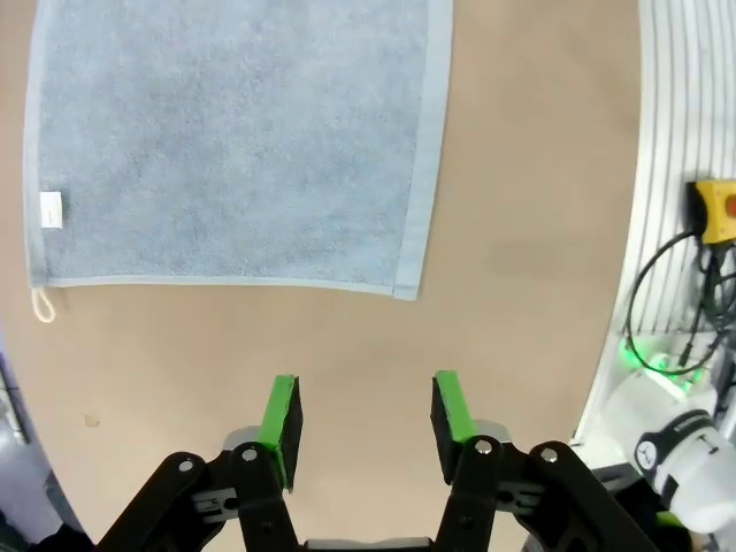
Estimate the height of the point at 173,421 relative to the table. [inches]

~0.0 in

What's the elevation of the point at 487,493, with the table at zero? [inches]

~9.1 in

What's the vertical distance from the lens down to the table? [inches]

~11.7 in

